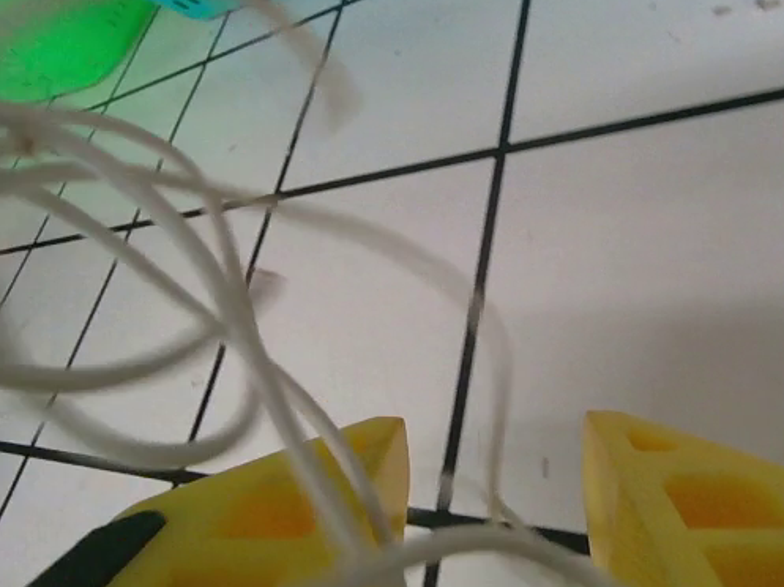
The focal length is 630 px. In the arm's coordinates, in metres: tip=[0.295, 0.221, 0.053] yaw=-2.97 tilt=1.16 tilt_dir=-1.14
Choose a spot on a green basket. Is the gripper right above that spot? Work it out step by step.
Green basket: at (38, 56)
Spot straight below the gripper: (605, 501)
Error right in the picture ≈ -0.305 m
Error up in the picture ≈ 0.275 m
Picture right, in the arm's axes = (cos(yaw), sin(yaw)) = (cos(-2.97), sin(-2.97)) = (-0.985, -0.171)
Picture up, in the arm's axes = (-sin(yaw), cos(yaw)) = (0.171, -0.985)
Move = error right × picture right + error up × picture up = -0.305 × (-0.985, -0.171) + 0.275 × (0.171, -0.985) = (0.347, -0.219) m
New position = tip + move = (0.295, 0.221) + (0.347, -0.219) = (0.642, 0.002) m
Distance to move = √(0.347² + (-0.219)²) = 0.410 m
Lined up (within 0.02 m)? 0.410 ≥ 0.02, so no
